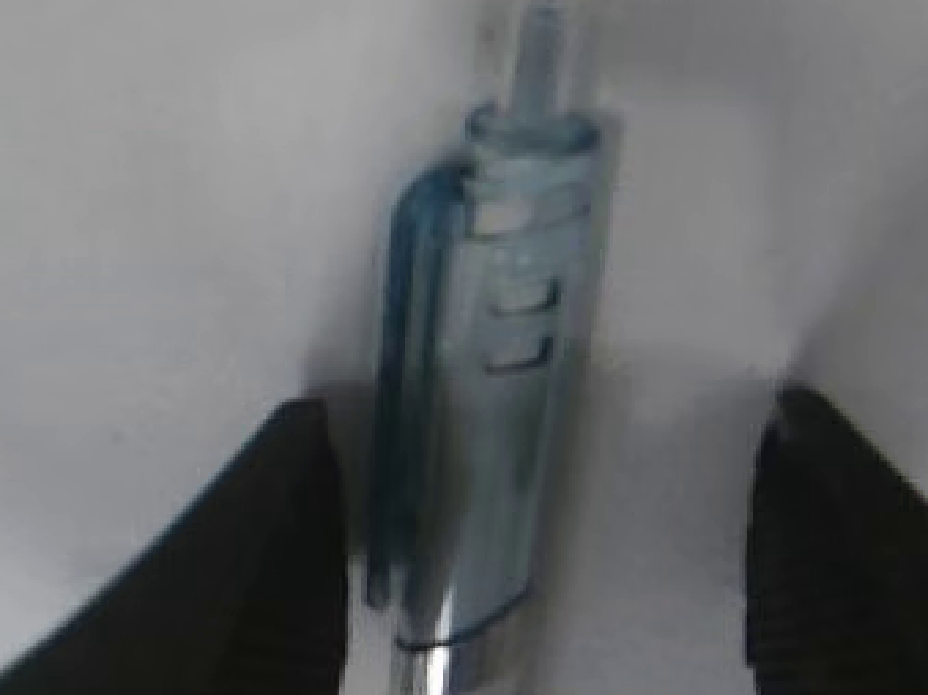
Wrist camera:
1. Give the fingertip-relative position of the pen at pixel <494, 346>, gripper frame. Reply in plain English.
Estimate: 4 millimeters to the left, 16 millimeters up and 10 millimeters back.
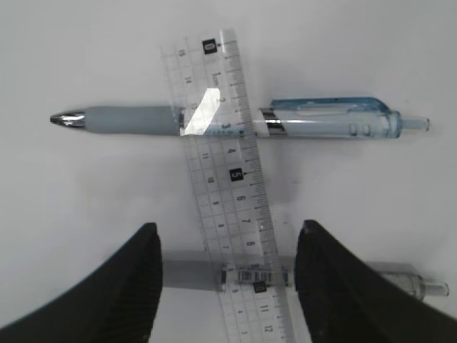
2. Give the fingertip-relative position of the blue pen at pixel <153, 121>, gripper frame. Reply in plain English.
Estimate: 28 millimeters to the left, 28 millimeters up and 35 millimeters forward.
